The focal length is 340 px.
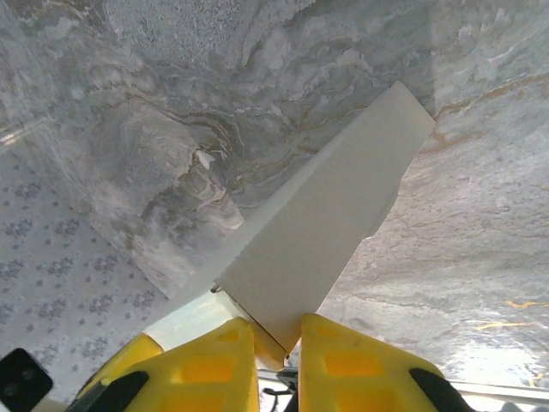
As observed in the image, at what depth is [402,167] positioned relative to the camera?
0.432 ft

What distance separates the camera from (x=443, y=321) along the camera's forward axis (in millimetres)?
249

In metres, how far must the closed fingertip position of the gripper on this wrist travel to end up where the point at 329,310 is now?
0.261

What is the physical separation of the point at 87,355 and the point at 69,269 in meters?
0.182

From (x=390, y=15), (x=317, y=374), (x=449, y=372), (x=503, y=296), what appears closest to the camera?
(x=317, y=374)

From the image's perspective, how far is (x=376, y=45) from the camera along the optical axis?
5.95 inches

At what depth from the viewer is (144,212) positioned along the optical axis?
0.470 m

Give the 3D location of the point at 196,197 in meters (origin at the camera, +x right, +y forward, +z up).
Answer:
(-0.082, 0.349, 0.009)

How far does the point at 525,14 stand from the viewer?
0.116 m

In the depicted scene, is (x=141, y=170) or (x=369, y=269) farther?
(x=141, y=170)

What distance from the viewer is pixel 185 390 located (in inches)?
2.32

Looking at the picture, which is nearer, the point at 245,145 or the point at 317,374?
the point at 317,374

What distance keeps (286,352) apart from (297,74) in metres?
0.148

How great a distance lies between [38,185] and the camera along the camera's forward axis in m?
0.739

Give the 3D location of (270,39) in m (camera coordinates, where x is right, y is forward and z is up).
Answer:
(-0.003, 0.180, 0.090)

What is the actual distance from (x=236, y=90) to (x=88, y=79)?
0.190m

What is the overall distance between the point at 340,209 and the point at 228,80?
145 millimetres

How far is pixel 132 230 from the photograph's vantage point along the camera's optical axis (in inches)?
22.08

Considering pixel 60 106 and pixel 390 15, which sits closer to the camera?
pixel 390 15

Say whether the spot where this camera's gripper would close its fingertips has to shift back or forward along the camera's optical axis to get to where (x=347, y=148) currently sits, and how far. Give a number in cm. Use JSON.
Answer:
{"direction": "forward", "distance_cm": 2.7}

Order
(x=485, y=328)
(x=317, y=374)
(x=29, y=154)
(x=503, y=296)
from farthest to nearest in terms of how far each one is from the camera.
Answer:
(x=29, y=154)
(x=485, y=328)
(x=503, y=296)
(x=317, y=374)

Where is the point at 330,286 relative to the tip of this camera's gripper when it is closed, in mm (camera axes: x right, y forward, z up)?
(15, 6, 12)

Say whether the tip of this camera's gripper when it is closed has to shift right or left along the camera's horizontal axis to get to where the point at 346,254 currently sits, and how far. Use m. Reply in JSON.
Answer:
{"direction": "right", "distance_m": 0.021}

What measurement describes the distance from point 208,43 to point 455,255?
0.655ft

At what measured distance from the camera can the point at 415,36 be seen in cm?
13.9

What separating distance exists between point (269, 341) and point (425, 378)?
0.039 metres

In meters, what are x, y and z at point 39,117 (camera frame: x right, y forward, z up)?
(-0.332, 0.466, 0.126)
